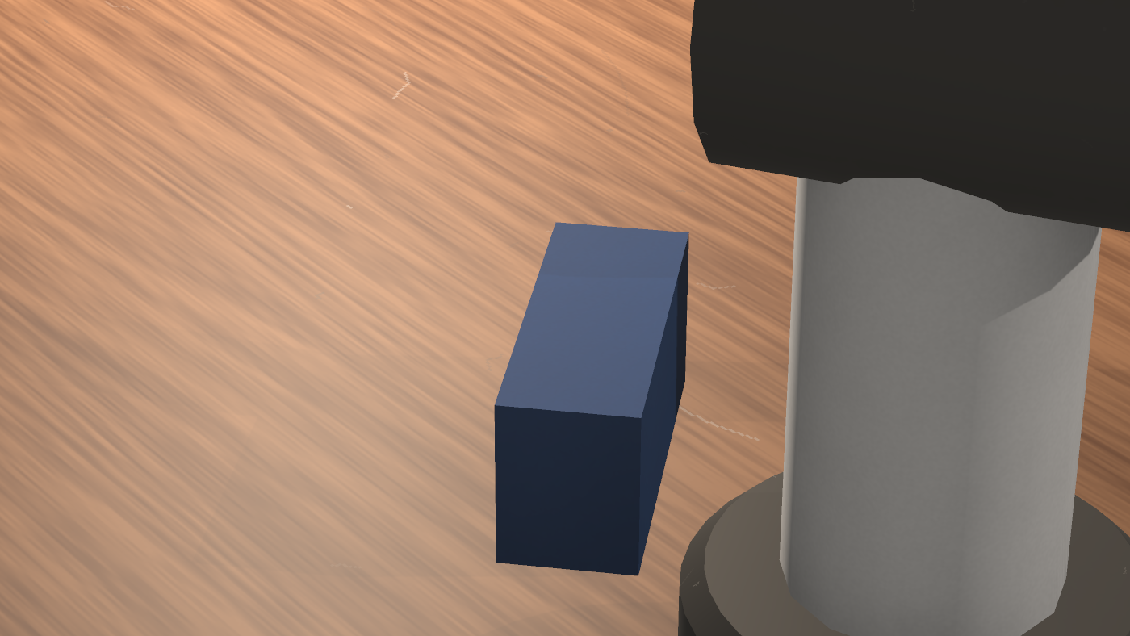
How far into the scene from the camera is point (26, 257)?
26.75 inches

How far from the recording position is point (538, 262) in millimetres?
678

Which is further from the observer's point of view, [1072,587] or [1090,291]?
[1072,587]

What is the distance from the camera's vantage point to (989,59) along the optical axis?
0.438 meters

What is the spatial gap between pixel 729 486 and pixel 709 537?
77mm

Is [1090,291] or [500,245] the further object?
[500,245]

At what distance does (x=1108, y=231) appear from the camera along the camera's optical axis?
0.691 meters

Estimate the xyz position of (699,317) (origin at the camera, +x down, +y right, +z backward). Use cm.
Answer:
(0.0, 2.8, -65.8)

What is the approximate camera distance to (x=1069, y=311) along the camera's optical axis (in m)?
0.477

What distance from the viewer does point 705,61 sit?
0.452 metres

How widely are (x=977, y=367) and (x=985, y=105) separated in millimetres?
49

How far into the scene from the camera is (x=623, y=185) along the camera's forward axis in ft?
2.324

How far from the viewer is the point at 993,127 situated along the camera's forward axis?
0.443 m

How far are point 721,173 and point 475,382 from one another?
10.5 cm

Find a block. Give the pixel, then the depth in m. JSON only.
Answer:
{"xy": [592, 399], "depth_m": 0.565}

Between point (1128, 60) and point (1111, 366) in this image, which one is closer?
point (1128, 60)

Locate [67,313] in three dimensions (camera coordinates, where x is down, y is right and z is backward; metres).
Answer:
(-0.001, -0.104, -0.659)

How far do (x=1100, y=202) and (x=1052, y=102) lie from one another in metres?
0.019
